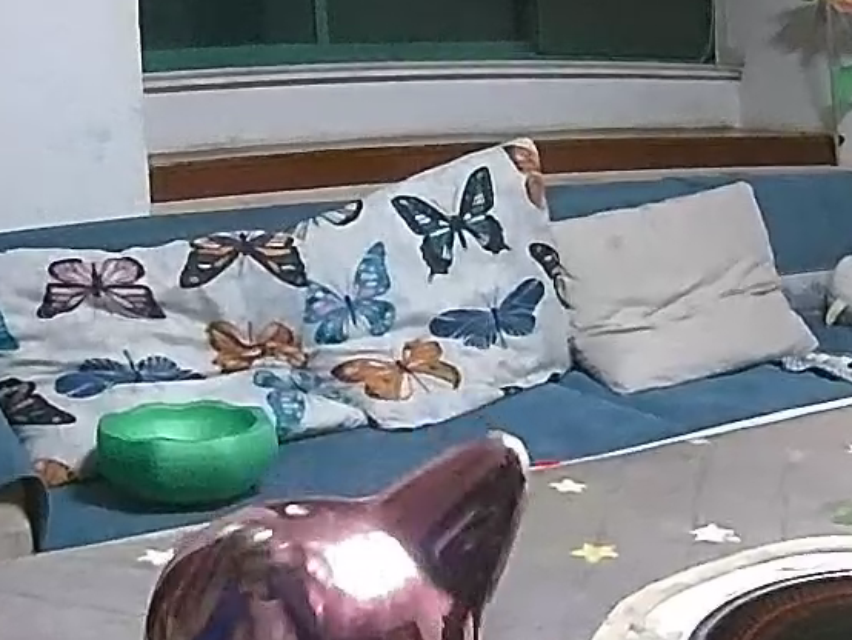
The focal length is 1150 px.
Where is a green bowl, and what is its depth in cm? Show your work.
Pixel: (189, 450)
Opposite edges: (97, 453), (274, 453)
Size in the image = 274 - 97 = 177 px
Physical size ≈ 26.6 cm
Depth = focal length × physical size / size in the image = 1150 × 26.6 / 177 = 172.8 cm
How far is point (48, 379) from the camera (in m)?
1.938
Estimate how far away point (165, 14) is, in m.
2.917
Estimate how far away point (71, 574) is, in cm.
64.9
